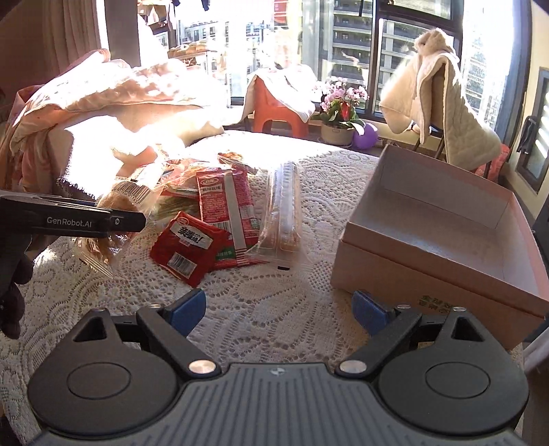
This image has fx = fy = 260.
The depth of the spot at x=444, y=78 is 95.0 centimetres.
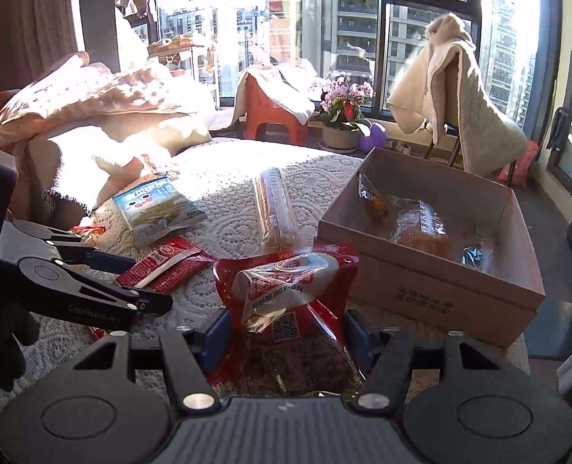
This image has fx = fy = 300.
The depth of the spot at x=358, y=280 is 23.6 centimetres.
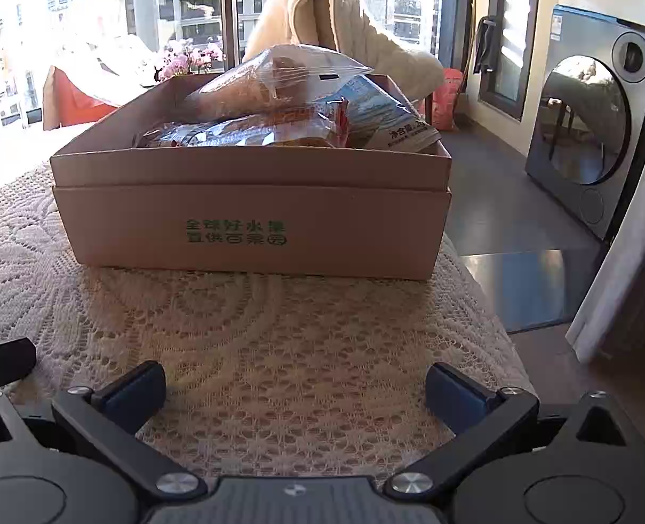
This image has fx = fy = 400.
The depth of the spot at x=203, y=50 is 165.6 centimetres.
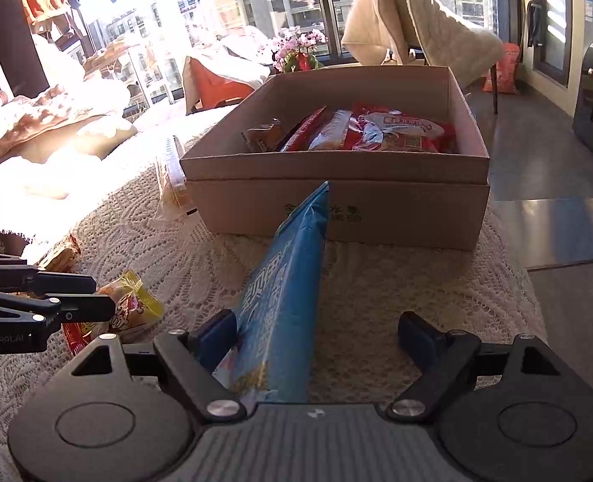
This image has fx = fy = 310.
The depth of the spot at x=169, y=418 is 5.0 centimetres.
